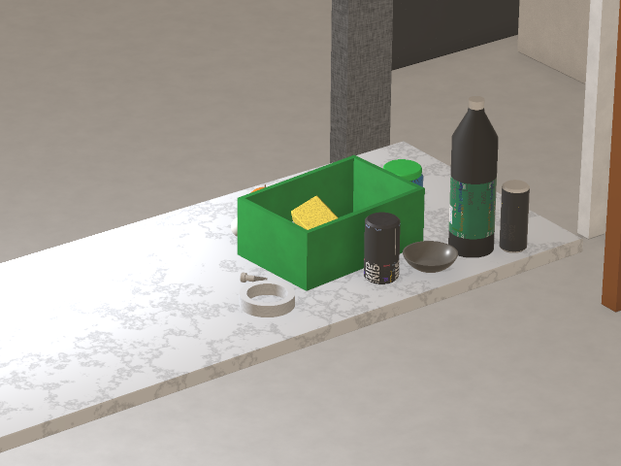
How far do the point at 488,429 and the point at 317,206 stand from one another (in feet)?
3.72

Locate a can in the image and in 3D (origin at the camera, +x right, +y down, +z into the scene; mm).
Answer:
(514, 216), at (388, -32, 5286)

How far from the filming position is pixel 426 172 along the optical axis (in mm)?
5651

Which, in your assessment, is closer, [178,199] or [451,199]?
[451,199]

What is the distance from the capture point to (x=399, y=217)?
5.28 metres

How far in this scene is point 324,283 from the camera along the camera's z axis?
5.20 metres

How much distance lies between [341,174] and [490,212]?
1.057ft

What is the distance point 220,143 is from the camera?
7.57 meters

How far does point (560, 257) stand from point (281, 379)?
1206 mm

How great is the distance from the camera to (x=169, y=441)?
6.14 m

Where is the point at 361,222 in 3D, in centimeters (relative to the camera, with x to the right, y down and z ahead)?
(9.6, -1.9, 521.4)

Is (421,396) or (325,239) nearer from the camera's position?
(325,239)

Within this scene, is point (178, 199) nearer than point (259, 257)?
No

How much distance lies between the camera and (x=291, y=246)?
5.17 meters

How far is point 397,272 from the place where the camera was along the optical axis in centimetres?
520.8

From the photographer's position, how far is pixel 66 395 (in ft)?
15.81

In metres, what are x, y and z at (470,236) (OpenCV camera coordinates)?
(0.303, 0.006, 5.285)

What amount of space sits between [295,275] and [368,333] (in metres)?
1.43
